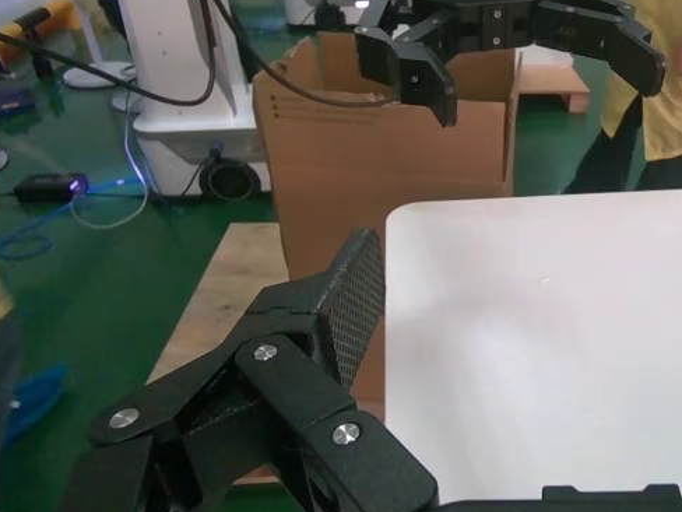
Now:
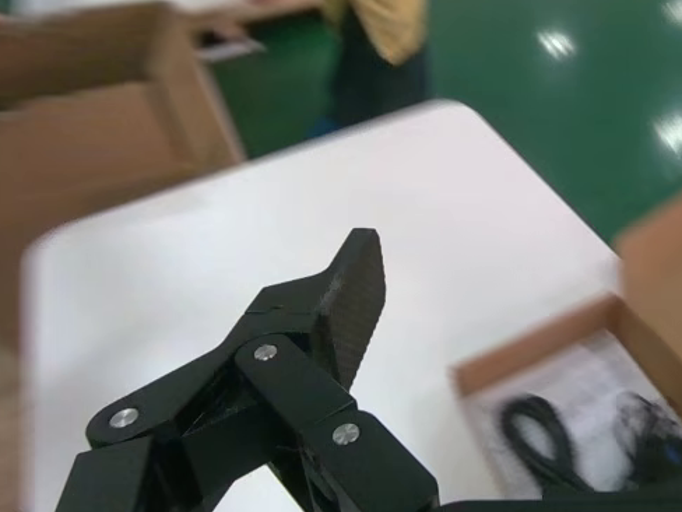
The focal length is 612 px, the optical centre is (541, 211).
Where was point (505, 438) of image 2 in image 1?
out of view
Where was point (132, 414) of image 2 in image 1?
on the gripper
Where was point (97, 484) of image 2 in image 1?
on the gripper
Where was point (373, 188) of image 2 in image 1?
[675, 235]
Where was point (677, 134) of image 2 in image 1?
out of view
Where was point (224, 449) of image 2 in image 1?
on the gripper
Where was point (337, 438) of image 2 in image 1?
on the gripper
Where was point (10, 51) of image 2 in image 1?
hidden
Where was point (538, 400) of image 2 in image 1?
out of view
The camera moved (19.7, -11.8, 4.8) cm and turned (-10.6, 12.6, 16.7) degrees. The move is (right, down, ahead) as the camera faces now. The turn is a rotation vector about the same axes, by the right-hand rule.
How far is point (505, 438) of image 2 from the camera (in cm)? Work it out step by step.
Same point in image 1: out of view, so can't triangulate
Depth ≈ 53.2 cm
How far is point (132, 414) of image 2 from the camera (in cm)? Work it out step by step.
Same point in image 1: it moves with the camera, so can't triangulate
Depth ≈ 8.9 cm
